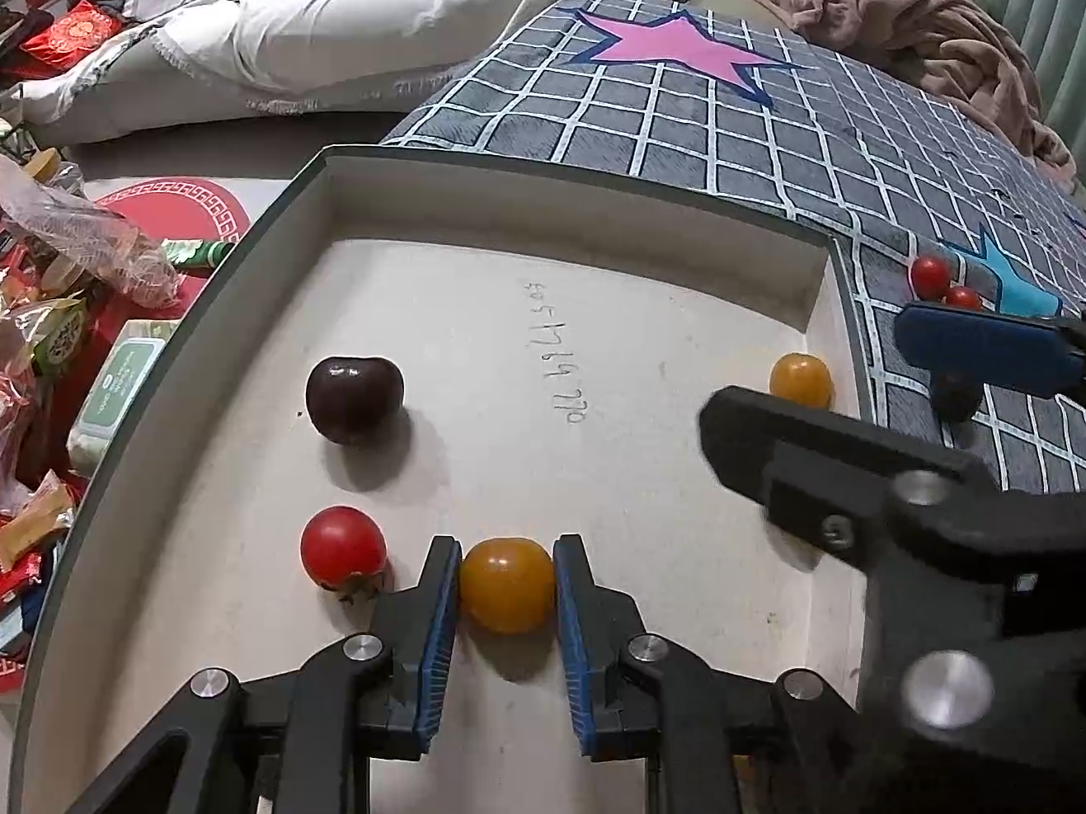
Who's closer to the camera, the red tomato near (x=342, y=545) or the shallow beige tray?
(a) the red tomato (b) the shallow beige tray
a
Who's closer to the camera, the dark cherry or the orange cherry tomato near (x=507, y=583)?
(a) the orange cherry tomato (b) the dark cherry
a
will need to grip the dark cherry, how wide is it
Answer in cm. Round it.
3 centimetres.
